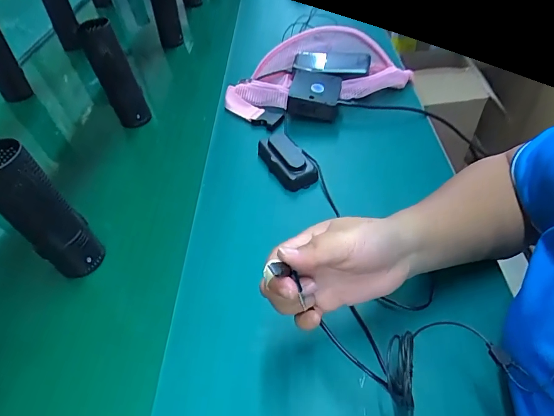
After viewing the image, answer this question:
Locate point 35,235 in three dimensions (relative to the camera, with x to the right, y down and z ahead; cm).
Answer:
(-25.2, 2.8, 39.2)

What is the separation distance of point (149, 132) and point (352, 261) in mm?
527

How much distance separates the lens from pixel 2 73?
71.2cm

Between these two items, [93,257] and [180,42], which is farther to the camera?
[180,42]

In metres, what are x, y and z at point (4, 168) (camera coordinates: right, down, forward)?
(-0.246, -0.035, 0.340)

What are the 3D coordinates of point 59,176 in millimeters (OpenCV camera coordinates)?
(-512, -73, 885)

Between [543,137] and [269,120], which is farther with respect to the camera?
[269,120]

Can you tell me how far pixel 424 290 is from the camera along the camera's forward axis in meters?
0.375

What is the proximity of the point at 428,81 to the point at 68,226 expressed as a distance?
2.880 ft

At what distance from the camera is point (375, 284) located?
30.4 cm

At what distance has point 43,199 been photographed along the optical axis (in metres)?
0.383

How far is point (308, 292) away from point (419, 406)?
141 mm

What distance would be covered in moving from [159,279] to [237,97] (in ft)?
2.019

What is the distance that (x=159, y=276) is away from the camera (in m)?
1.038

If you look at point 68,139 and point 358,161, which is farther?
point 68,139

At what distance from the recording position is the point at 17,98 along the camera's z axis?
29.52 inches

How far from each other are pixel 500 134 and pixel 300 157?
815 mm

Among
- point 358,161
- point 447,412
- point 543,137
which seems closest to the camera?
point 447,412

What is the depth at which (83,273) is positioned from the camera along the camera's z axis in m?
0.441

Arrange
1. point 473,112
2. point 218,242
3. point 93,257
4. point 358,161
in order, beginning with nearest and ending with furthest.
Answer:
point 93,257, point 218,242, point 358,161, point 473,112

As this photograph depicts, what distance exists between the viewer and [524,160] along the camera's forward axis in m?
0.361

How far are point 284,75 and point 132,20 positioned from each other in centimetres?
88.7

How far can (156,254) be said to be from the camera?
3.291 ft
